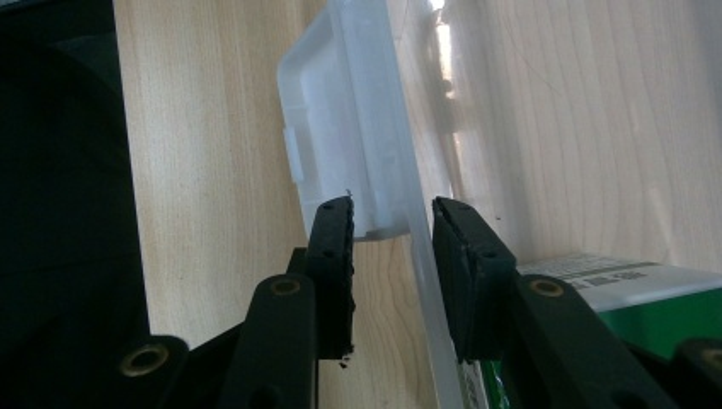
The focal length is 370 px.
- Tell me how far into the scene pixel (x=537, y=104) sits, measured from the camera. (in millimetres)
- 183 millimetres
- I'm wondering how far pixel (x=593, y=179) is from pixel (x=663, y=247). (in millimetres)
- 47 millimetres
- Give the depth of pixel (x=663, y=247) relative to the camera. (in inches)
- 7.0 inches
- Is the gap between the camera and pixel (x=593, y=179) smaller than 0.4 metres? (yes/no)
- yes
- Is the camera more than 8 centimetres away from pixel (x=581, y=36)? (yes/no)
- yes
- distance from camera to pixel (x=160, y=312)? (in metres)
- 0.182 metres
